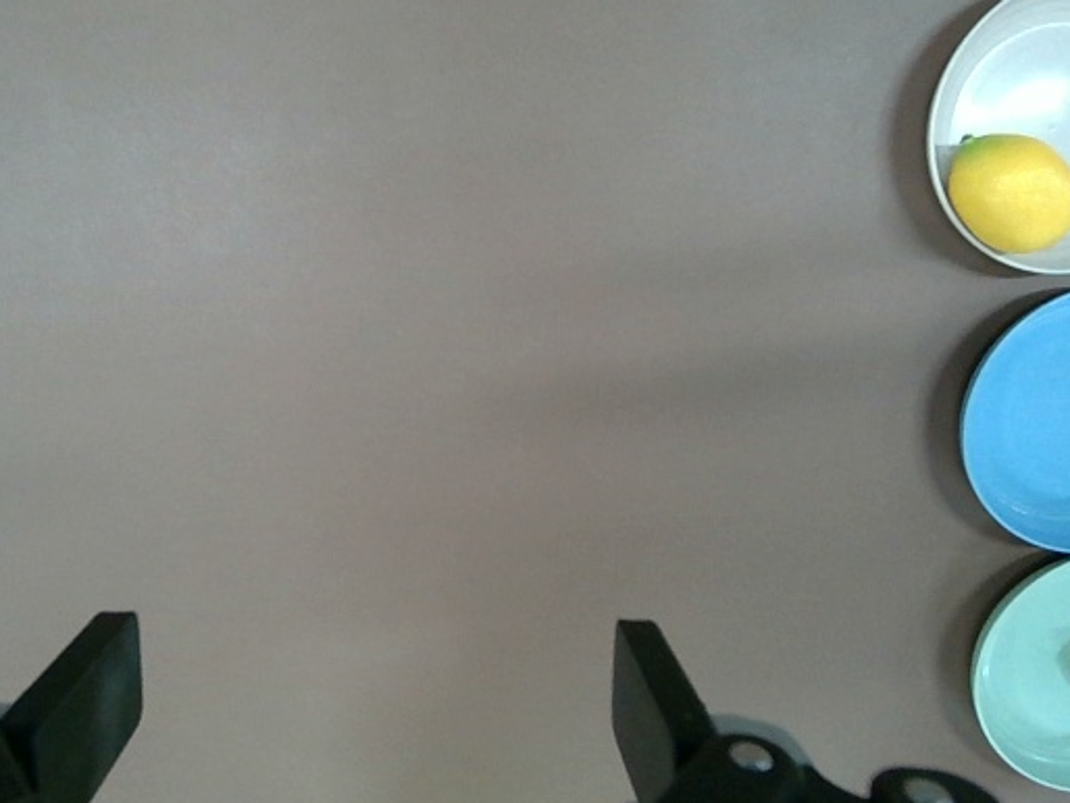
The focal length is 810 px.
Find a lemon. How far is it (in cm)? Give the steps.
Position in the image: (1012, 192)
Opposite edges: (1014, 136), (1014, 252)
Apparent size = 252 - 136 = 116 px
True size ≈ 7.8 cm
Distance from the camera = focal length × true size / apparent size = 810 × 7.8 / 116 = 54.5 cm
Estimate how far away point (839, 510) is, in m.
0.600
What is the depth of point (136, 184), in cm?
55.5
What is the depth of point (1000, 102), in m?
0.555
